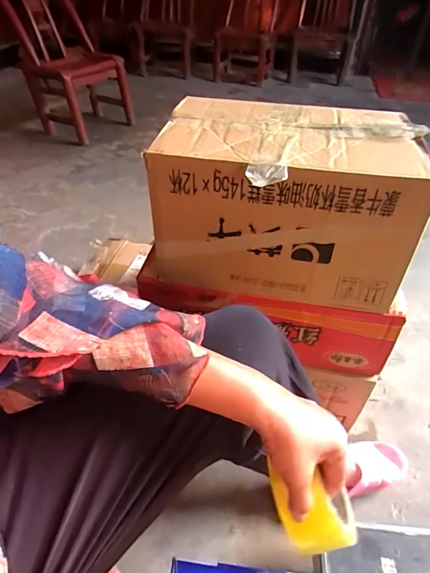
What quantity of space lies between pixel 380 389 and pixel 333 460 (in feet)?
1.79

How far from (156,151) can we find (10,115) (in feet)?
6.00

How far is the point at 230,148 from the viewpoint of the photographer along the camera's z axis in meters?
0.45

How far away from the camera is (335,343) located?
581 mm

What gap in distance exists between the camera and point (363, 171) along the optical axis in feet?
1.34

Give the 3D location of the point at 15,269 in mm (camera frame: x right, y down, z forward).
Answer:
(-139, -13, 267)

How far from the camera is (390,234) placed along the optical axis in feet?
1.44

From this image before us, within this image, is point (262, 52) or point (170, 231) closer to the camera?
point (170, 231)

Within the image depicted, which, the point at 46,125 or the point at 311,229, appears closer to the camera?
the point at 311,229

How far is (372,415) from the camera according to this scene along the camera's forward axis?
0.78 metres

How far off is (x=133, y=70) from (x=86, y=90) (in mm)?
732

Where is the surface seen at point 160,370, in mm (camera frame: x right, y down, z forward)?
(-42, 64, 297)

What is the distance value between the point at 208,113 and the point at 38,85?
1535 millimetres

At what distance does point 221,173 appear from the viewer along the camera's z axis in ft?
1.43

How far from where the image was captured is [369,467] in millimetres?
655

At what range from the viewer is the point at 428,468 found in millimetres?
711

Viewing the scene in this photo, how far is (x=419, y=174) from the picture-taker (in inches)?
15.55

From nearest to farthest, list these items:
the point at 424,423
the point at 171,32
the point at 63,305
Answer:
the point at 63,305 → the point at 424,423 → the point at 171,32

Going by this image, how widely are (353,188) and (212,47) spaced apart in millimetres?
2580

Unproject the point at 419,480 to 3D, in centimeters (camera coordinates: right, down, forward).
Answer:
(36.6, 34.4, 69.8)

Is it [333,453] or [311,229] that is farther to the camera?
[311,229]

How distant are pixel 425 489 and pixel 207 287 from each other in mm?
537

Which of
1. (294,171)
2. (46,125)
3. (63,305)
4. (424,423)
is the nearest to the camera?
(63,305)
